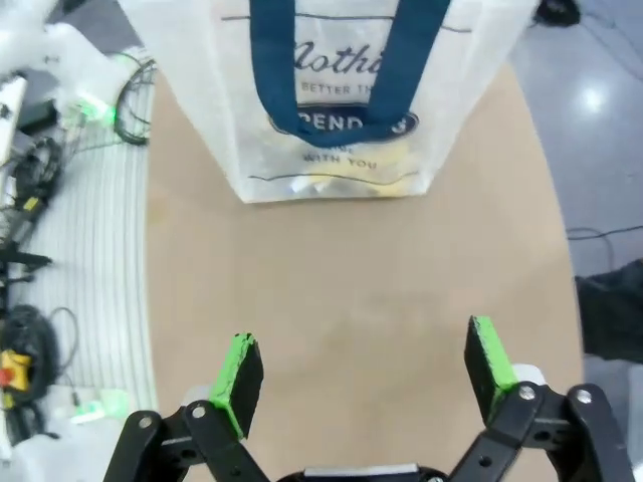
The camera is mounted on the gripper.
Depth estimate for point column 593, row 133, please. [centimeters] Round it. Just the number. 115
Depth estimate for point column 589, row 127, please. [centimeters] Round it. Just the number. 116
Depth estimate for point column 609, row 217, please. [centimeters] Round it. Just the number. 109
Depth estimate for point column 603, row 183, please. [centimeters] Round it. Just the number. 111
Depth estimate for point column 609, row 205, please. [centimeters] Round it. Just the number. 109
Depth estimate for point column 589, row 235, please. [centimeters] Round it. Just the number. 109
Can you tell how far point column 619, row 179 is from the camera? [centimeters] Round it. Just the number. 110
